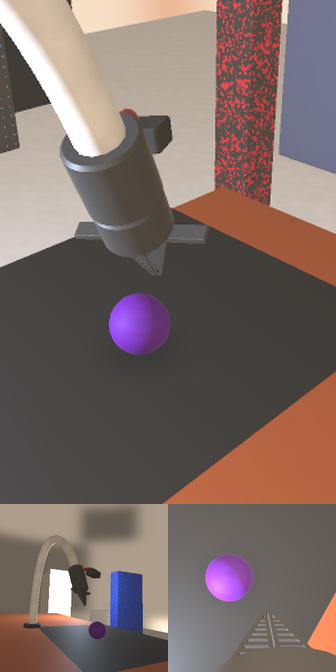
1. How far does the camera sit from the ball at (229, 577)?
17.4 centimeters
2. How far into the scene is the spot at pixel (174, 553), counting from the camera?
23.3 centimeters
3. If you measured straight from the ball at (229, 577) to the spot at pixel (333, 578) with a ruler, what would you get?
19.3 centimeters
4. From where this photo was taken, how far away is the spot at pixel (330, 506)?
25.7 centimeters
